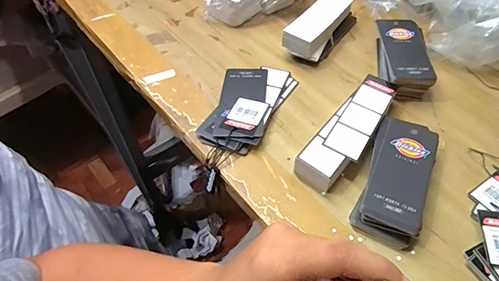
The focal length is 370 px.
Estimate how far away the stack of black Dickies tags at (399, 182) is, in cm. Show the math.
Opposite edges: (418, 124), (379, 240)
Actual size ≈ 11.5 cm
Size in pixels = √((418 - 379)² + (240 - 124)²) = 122 px
Depth = focal length · actual size / size in pixels = 370 · 11.5 / 122 = 34.9 cm
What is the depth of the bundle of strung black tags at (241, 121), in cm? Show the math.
Opposite edges: (287, 71), (207, 191)
Actual size ≈ 15.3 cm
Size in pixels = √((287 - 207)² + (191 - 71)²) = 144 px
Depth = focal length · actual size / size in pixels = 370 · 15.3 / 144 = 39.3 cm
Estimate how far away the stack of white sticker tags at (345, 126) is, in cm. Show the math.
Opposite edges: (390, 84), (305, 183)
Actual size ≈ 13.4 cm
Size in pixels = √((390 - 305)² + (183 - 84)²) = 130 px
Depth = focal length · actual size / size in pixels = 370 · 13.4 / 130 = 38.1 cm
